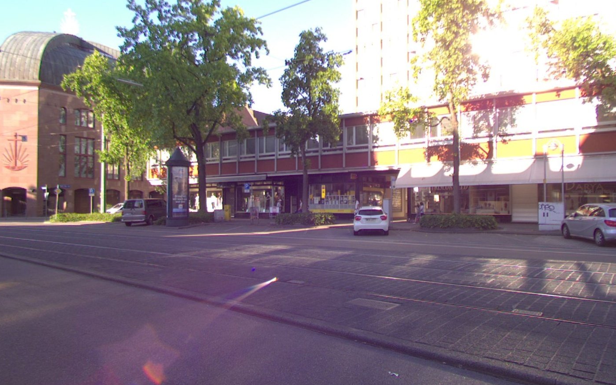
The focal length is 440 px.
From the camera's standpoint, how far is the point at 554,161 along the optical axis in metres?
24.7

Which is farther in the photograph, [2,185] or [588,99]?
[2,185]

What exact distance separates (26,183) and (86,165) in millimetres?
7527

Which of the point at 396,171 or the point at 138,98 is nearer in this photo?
the point at 396,171

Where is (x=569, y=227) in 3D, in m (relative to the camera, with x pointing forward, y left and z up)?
(18.11, -11.09, -1.42)

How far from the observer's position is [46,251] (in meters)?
13.7

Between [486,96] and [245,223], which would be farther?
[245,223]

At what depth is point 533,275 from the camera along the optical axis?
827 centimetres

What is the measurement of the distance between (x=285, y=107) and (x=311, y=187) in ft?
57.2

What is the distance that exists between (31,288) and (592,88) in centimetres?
2678

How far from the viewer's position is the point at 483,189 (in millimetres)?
31845

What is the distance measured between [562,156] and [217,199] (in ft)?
129

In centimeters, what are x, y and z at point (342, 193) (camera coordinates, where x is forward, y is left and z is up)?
(4184, -340, -5)

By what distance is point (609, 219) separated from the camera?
1545 cm

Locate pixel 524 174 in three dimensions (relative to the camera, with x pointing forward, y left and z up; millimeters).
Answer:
(25109, -12681, 1012)

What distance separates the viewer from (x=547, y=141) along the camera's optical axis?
81.7 feet

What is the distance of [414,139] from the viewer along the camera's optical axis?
33.0 metres

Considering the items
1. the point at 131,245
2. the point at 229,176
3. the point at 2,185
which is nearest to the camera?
the point at 131,245

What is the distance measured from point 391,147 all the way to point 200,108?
51.4 feet

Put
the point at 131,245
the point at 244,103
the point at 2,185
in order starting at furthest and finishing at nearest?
1. the point at 2,185
2. the point at 244,103
3. the point at 131,245

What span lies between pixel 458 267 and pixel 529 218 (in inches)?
822

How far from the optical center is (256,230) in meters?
29.1

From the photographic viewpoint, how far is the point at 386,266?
9.71 m
